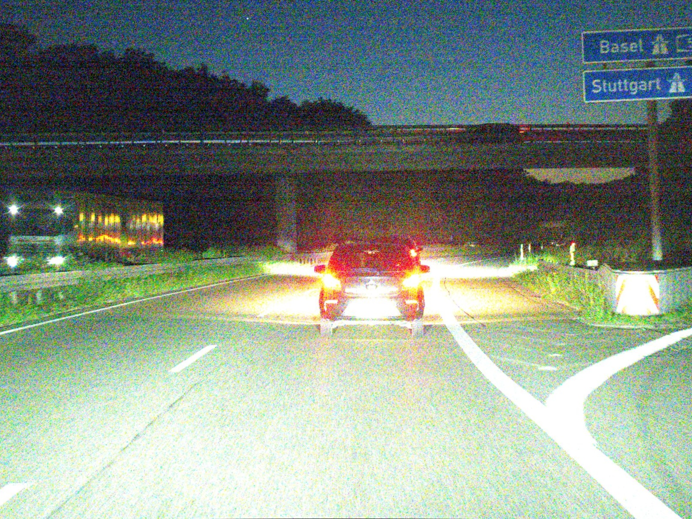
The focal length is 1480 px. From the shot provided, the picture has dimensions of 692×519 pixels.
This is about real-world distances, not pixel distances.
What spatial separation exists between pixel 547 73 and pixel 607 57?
1382 millimetres

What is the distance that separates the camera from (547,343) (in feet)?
70.8

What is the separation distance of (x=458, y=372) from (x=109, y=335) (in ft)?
24.0

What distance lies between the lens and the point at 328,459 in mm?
10098

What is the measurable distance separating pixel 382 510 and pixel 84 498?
67.9 inches

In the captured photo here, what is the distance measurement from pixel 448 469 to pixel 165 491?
1.99 m

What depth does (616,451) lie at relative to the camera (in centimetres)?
1066

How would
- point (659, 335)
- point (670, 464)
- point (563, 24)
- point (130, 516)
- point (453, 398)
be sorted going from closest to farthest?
point (130, 516)
point (670, 464)
point (453, 398)
point (659, 335)
point (563, 24)

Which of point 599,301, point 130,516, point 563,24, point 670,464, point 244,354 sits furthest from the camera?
point 563,24

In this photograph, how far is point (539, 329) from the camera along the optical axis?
24.7m

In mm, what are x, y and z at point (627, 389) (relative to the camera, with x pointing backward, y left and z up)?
(-15179, -2874, -1325)

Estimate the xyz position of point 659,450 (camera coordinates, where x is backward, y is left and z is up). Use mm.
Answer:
(-10801, -2278, -1375)

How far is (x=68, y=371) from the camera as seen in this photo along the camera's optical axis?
16414 millimetres

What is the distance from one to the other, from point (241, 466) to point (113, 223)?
6006 centimetres

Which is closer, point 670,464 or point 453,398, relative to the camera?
point 670,464

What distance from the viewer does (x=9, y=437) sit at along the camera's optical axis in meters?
11.0

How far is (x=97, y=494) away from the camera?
863cm

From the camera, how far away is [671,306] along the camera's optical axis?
26.7 m

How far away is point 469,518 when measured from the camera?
810 centimetres

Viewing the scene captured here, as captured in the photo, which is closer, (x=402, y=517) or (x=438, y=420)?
(x=402, y=517)

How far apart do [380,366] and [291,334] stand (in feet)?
18.7

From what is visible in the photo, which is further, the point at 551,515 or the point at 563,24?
the point at 563,24

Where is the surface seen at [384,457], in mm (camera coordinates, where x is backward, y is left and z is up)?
(-10240, -264, -1356)
